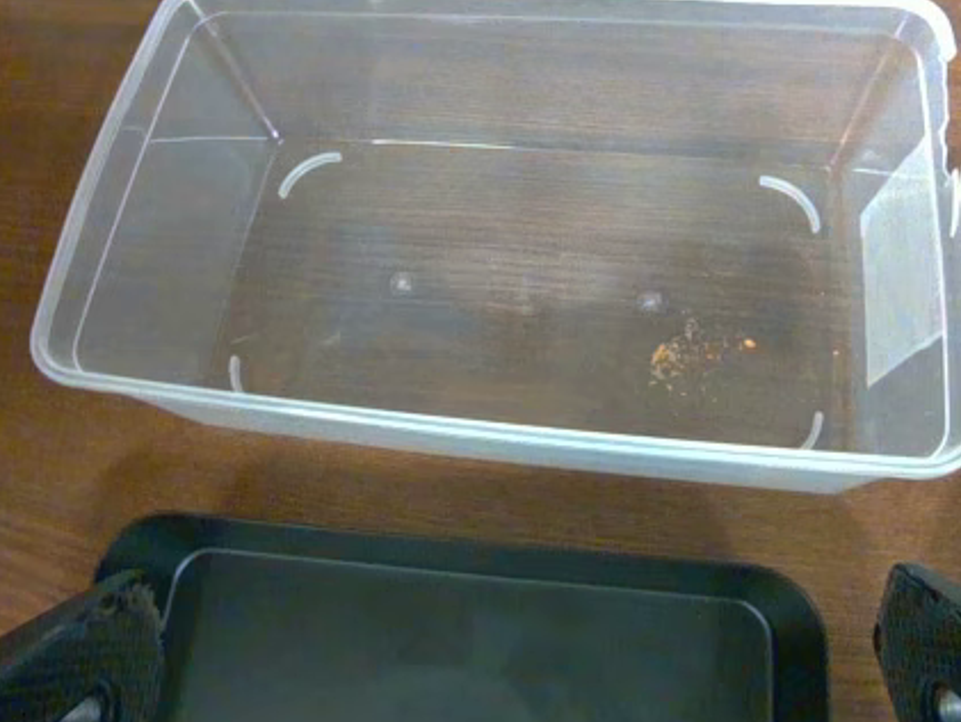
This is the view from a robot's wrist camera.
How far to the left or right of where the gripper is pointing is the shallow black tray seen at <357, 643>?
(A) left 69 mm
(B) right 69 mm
A
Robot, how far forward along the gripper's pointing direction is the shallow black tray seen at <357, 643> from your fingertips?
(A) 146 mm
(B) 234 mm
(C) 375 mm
A
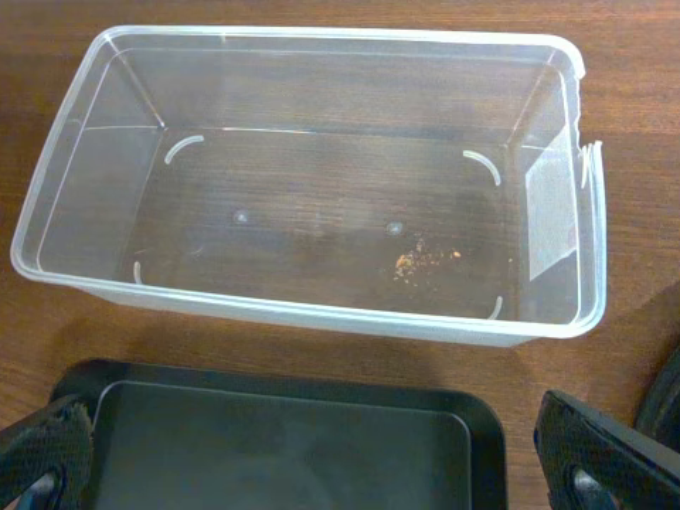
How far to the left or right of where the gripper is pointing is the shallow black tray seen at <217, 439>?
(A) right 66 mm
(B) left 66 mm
B
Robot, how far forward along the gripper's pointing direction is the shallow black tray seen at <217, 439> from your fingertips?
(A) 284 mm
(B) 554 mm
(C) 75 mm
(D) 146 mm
D
